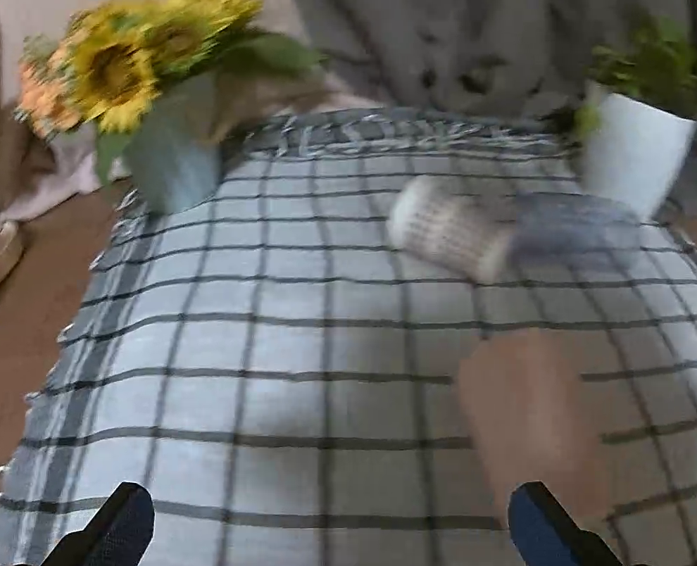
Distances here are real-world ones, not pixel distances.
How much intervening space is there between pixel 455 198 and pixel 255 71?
333mm

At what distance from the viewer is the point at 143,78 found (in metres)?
0.31

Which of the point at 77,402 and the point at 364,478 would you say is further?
the point at 77,402

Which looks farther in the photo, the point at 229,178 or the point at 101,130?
the point at 229,178

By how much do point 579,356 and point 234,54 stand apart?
483 mm

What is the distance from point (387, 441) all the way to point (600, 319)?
220 mm

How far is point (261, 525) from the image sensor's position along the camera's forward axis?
21.3cm

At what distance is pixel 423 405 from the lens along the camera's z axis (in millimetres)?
273

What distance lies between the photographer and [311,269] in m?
0.39

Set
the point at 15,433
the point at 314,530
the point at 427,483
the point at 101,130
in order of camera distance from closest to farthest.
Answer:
1. the point at 314,530
2. the point at 427,483
3. the point at 15,433
4. the point at 101,130

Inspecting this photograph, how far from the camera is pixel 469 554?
19.4 centimetres

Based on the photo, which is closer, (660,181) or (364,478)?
(364,478)

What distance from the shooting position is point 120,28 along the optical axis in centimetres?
30.5

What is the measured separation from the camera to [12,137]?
0.53 metres

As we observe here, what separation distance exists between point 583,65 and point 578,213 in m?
0.35

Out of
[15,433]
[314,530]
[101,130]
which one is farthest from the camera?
[101,130]

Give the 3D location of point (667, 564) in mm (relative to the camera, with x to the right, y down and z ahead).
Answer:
(201, 157, 167)

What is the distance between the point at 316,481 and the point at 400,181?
375mm

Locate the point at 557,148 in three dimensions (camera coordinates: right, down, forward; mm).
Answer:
(307, -211, 572)

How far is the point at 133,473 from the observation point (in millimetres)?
238

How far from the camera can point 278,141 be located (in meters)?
0.58

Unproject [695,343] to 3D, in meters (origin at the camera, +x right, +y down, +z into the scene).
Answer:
(0.321, 0.037, 0.302)

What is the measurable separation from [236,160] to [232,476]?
460mm
